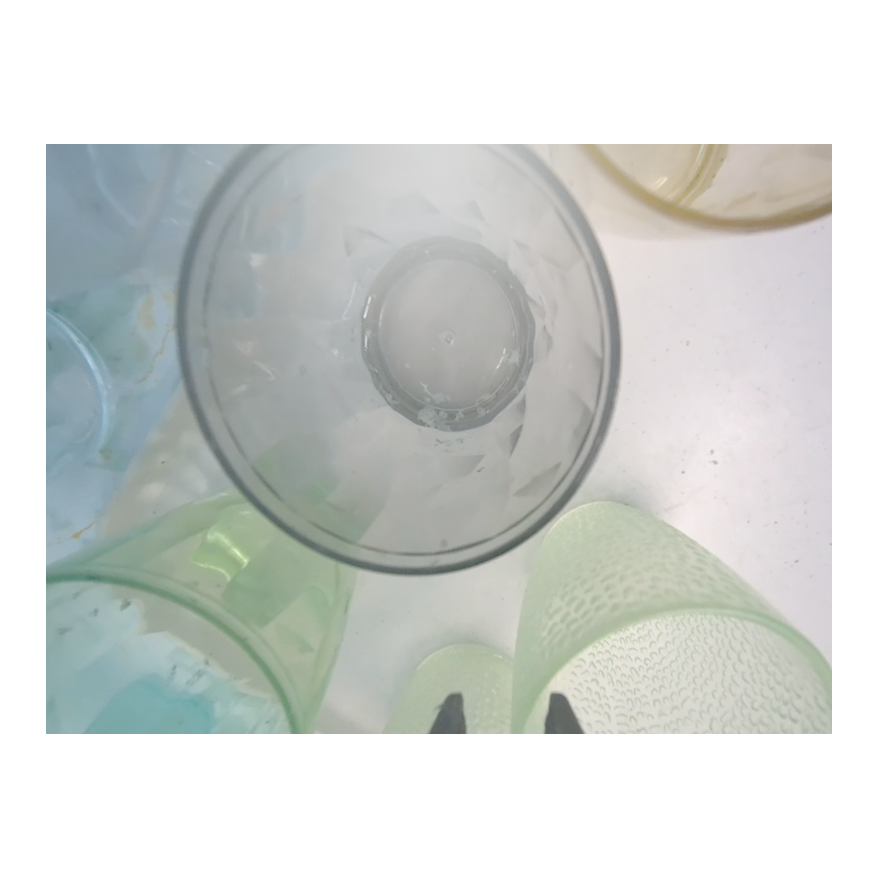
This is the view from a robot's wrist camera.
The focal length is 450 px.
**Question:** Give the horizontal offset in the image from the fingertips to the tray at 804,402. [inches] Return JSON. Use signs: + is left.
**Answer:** {"left_in": -4.2}

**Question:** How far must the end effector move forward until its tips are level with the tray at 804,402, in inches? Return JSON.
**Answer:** {"value_in": 3.3}

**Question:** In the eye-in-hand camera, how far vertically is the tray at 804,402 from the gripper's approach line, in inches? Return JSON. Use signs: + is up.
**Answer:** {"up_in": 1.4}

